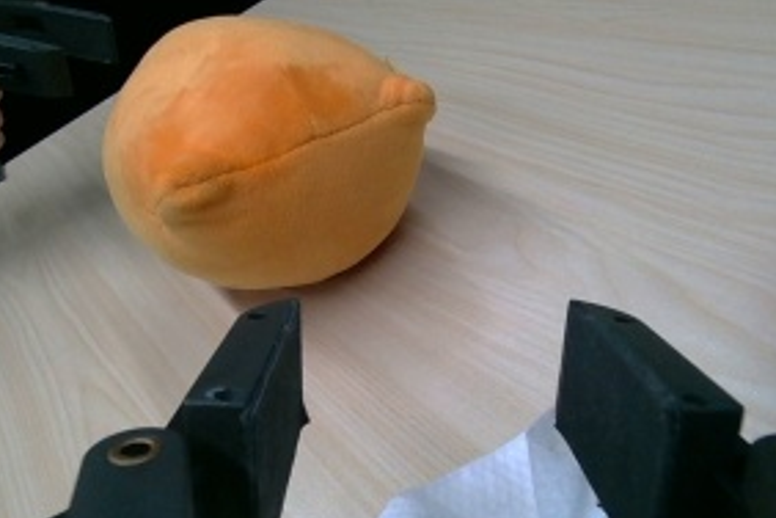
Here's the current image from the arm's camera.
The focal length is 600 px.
### If the photo were rotated 180 degrees, which side would the plush end up on, right or left?
right

### The plush would vanish from the frame earliest under a pan in which direction, left or right?
right

